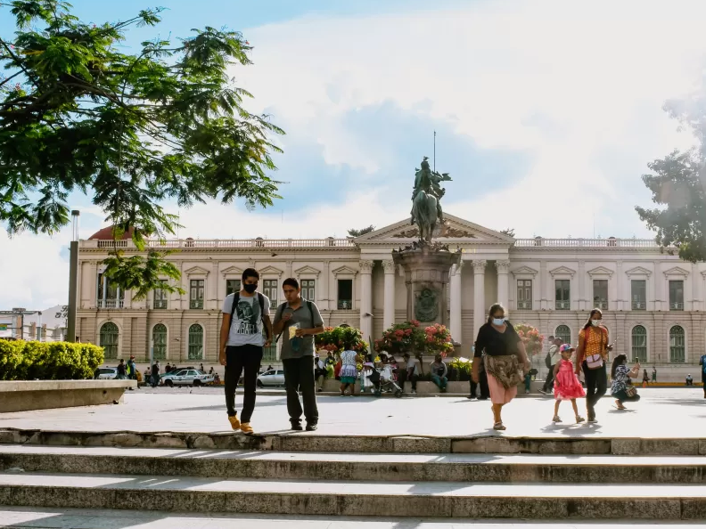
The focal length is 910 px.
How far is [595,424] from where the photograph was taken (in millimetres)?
10263

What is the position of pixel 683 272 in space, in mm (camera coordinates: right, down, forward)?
(23771, 553, 63983)

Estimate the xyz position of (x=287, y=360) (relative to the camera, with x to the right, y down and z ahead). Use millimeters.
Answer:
(-621, 915, 8744)

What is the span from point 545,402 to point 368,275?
4677cm

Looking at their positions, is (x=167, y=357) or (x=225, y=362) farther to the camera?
(x=167, y=357)

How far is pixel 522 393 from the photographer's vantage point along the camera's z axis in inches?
1036

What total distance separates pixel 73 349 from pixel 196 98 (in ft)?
19.4

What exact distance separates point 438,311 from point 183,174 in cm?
1260

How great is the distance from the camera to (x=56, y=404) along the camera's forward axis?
13900mm

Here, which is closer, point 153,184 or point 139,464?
point 139,464

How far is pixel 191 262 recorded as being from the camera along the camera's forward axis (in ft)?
225

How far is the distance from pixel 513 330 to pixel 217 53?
15.8ft

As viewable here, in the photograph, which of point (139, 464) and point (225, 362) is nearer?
point (139, 464)

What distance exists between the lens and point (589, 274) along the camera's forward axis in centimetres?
6495

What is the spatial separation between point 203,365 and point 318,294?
378 inches

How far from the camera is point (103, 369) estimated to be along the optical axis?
176 feet

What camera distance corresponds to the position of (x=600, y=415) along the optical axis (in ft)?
41.3

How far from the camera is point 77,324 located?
68634mm

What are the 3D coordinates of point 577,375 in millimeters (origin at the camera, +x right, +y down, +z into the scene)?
(2856, 1416, 11422)

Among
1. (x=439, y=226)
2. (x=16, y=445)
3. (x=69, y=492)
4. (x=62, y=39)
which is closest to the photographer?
(x=69, y=492)

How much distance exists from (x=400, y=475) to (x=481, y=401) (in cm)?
1229

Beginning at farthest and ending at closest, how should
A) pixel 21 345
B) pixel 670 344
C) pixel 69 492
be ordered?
pixel 670 344
pixel 21 345
pixel 69 492

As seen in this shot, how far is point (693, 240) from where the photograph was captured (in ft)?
92.6
